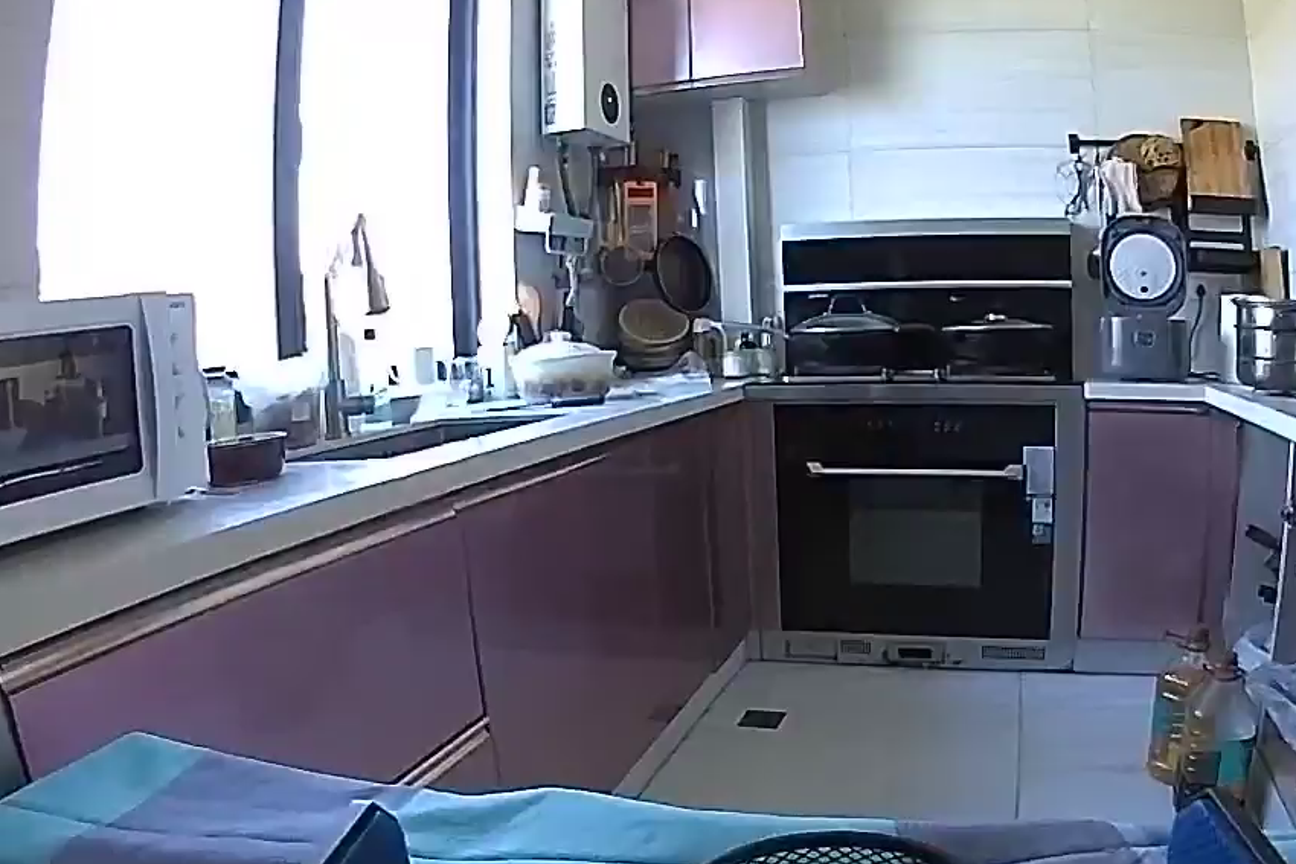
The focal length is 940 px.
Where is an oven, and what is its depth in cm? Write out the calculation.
Location: (924, 508)
Opposite edges: (778, 518), (1078, 528)
Apparent size = sqrt((1078 - 778)^2 + (528 - 518)^2) = 300 px
Actual size: about 81.4 cm
Distance from the camera = focal length * actual size / apparent size = 940 * 81.4 / 300 = 255.1 cm
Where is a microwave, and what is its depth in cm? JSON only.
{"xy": [76, 406], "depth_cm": 77.7}
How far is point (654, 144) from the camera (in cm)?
290.6
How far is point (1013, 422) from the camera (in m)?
2.370
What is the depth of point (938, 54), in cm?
267.5
